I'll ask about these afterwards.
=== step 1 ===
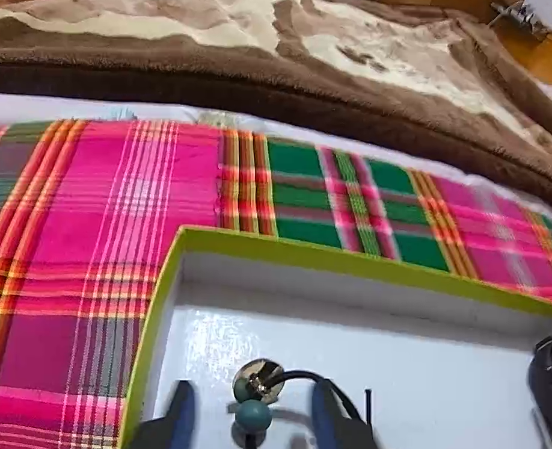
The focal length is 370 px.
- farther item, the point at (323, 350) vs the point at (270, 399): point at (323, 350)
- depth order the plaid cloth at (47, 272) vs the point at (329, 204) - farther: point at (329, 204)
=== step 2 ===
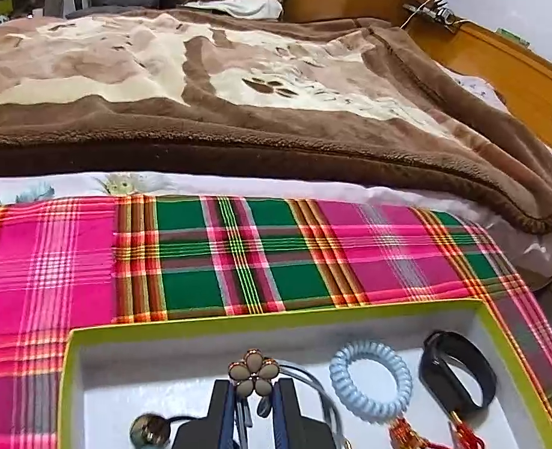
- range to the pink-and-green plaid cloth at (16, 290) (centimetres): 19.3
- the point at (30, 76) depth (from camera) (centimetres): 57.8
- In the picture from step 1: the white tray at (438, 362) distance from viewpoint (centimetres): 16.2
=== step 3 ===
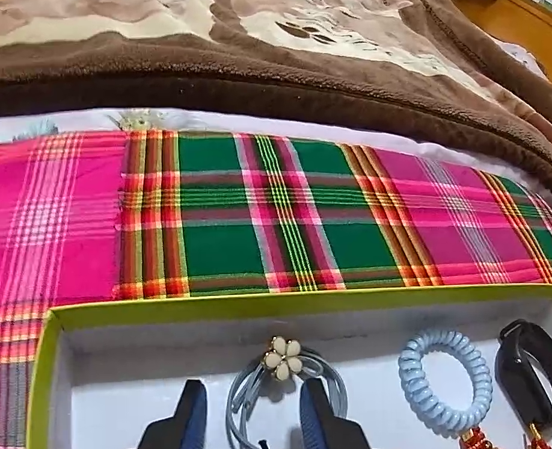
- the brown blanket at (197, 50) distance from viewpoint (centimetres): 35.6
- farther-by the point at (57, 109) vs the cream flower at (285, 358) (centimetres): 17.2
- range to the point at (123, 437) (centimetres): 10.7
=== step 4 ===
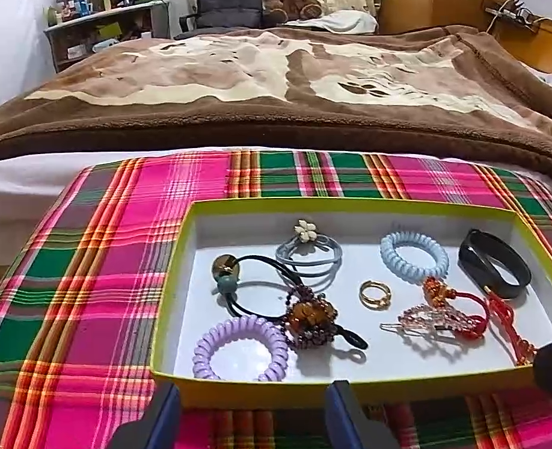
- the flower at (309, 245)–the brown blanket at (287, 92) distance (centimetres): 58.0
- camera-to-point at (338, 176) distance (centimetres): 36.5
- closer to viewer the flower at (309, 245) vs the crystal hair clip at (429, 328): crystal hair clip
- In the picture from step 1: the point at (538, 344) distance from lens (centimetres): 18.3
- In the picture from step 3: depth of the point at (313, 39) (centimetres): 67.8
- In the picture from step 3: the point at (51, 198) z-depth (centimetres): 17.4
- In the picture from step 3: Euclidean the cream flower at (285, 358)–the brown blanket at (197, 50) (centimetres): 33.7
